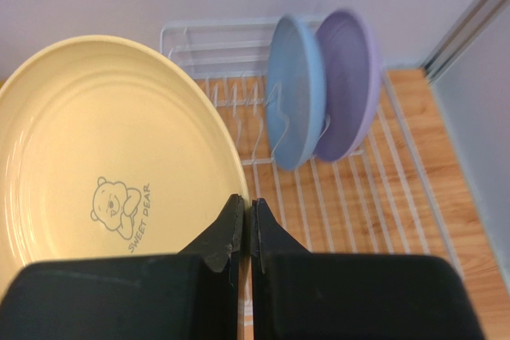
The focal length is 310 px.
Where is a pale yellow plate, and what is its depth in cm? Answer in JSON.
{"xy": [107, 170], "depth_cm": 18.3}
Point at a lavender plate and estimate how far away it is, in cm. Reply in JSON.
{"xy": [344, 37], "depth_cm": 40.1}
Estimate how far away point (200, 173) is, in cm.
16.1
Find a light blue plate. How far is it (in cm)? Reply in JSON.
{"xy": [296, 70], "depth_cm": 40.8}
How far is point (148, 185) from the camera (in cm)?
17.5
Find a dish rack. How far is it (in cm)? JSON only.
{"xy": [349, 206], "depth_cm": 45.2}
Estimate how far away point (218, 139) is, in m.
0.146
